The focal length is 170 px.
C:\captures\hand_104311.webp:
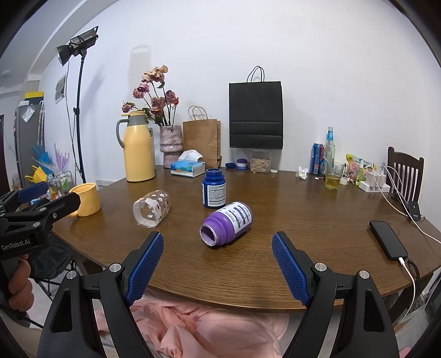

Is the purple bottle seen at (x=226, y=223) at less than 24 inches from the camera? Yes
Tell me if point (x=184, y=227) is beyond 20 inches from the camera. No
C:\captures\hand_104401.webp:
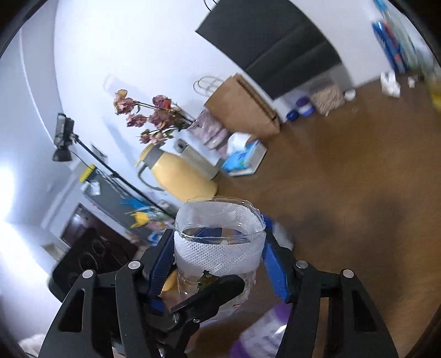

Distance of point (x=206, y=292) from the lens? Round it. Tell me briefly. 3 inches.
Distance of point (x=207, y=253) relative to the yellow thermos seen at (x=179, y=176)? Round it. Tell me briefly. They're about 20 inches apart.
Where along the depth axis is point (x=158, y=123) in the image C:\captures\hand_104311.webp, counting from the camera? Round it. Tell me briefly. That's 33 inches.
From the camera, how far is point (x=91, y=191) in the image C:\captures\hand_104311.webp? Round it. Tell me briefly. About 15 inches.
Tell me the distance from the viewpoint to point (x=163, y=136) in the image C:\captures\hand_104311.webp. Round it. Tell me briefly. The depth is 34 inches.
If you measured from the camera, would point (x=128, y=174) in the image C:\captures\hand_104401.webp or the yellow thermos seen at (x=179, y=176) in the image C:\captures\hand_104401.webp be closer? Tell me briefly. The nearer one is the yellow thermos seen at (x=179, y=176) in the image C:\captures\hand_104401.webp.
